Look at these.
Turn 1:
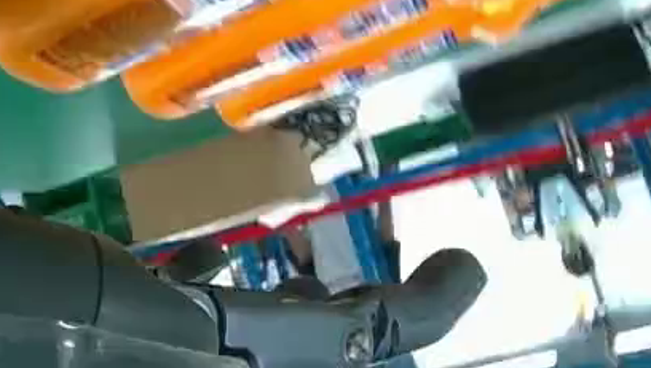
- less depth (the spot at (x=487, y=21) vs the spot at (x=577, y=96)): spot at (x=487, y=21)
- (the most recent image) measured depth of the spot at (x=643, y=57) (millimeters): 964
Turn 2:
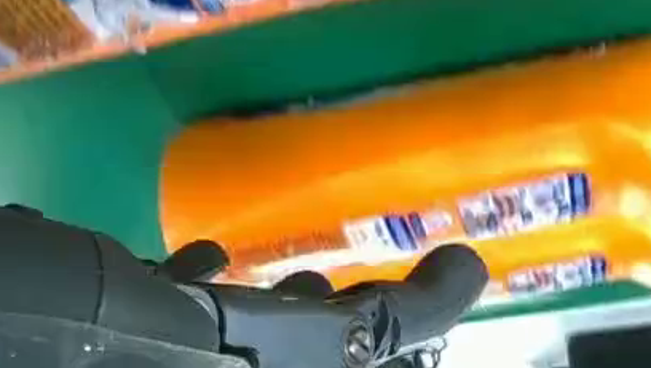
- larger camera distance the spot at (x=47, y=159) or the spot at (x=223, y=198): spot at (x=47, y=159)
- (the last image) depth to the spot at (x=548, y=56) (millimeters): 286
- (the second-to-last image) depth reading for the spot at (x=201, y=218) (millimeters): 945
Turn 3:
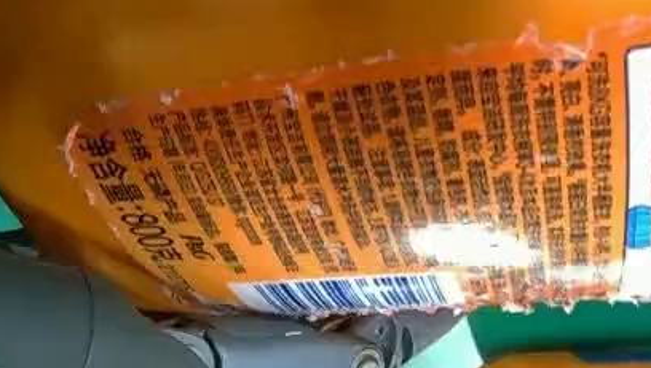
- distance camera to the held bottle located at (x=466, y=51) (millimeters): 72
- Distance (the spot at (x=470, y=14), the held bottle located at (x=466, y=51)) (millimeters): 4
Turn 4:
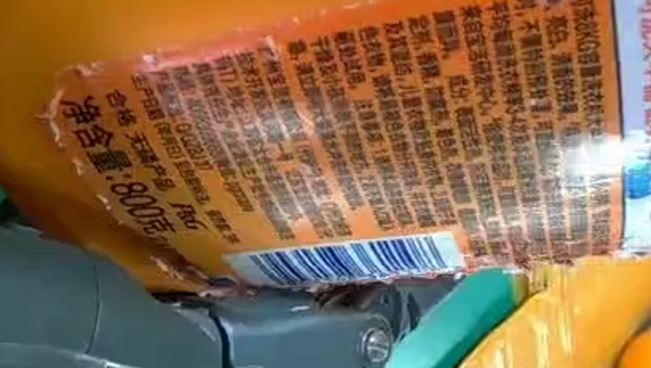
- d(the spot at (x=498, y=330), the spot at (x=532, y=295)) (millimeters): 30
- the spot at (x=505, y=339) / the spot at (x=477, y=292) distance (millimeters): 48
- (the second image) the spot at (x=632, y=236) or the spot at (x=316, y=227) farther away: spot at (x=632, y=236)
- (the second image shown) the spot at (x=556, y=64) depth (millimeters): 266
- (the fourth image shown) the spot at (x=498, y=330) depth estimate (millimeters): 413
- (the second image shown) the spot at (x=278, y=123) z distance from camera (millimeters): 291
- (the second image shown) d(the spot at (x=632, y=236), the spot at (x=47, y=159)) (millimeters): 296
